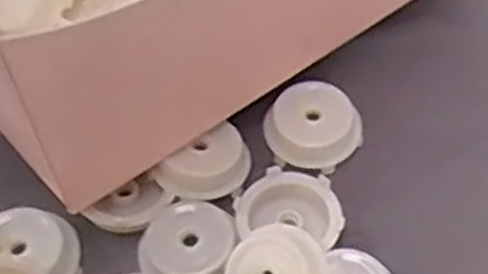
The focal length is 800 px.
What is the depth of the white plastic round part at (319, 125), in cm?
44.7
